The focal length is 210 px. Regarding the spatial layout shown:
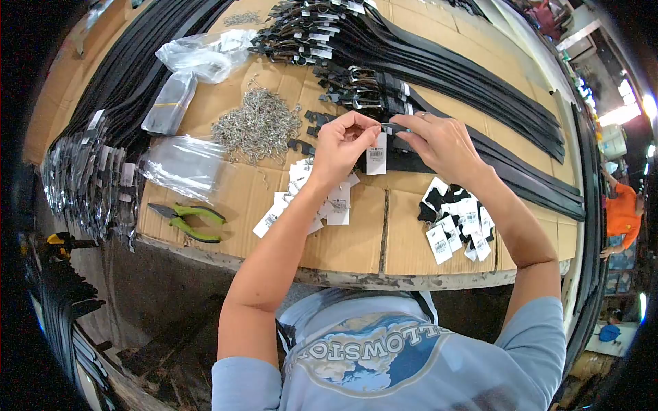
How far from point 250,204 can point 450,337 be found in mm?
340

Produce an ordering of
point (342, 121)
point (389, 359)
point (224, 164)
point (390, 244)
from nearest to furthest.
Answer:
1. point (389, 359)
2. point (342, 121)
3. point (224, 164)
4. point (390, 244)

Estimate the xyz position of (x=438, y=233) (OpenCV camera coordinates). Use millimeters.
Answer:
(183, 57, 364)

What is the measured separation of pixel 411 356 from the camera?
0.631 ft

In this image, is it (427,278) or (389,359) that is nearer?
(389,359)

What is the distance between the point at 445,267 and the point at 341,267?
0.677ft

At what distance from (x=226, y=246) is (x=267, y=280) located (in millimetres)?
99

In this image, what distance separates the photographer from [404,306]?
336 mm

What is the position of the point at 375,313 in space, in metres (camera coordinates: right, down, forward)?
(0.050, 0.163, 0.275)

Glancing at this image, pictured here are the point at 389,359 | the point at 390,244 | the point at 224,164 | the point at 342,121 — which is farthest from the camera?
the point at 390,244

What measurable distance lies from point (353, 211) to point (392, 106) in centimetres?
20.0

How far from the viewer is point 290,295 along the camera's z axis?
1.341 feet

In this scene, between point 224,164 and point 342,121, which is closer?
point 342,121

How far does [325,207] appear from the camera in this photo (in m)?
0.336

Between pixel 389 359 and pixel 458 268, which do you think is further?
pixel 458 268

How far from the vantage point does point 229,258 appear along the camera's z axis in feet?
0.994

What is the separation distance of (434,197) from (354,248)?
182 mm

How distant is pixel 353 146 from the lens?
0.894ft

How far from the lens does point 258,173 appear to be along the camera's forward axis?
32.5 cm

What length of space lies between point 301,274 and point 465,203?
1.111 ft

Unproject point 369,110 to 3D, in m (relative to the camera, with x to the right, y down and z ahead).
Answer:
(0.054, -0.175, 0.370)

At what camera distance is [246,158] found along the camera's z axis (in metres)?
0.318

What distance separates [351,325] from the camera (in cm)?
25.9
